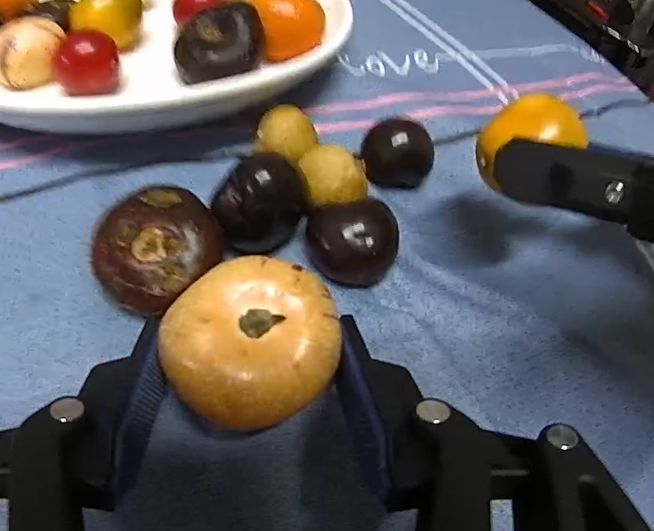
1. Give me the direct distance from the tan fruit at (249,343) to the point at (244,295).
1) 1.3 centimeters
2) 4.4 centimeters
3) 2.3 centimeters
1) 1.3 centimeters
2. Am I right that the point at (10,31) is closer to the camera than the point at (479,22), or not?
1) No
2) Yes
2) Yes
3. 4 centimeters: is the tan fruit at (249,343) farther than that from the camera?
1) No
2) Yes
2) Yes
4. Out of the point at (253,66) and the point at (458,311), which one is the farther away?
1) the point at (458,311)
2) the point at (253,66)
2) the point at (253,66)
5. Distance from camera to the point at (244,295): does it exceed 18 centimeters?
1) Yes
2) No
2) No
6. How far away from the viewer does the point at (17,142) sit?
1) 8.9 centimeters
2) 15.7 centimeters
2) 15.7 centimeters
